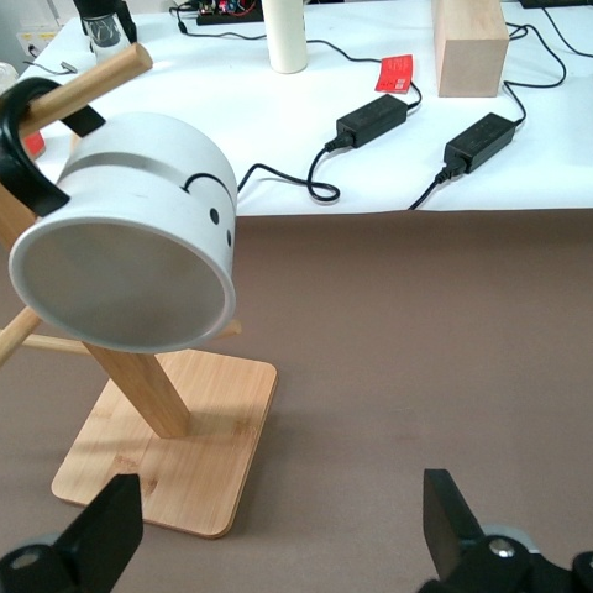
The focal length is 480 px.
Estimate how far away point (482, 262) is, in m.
0.545
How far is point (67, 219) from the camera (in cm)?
18.1
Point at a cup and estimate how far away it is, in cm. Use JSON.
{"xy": [122, 260], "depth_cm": 21.5}
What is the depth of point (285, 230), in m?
0.598
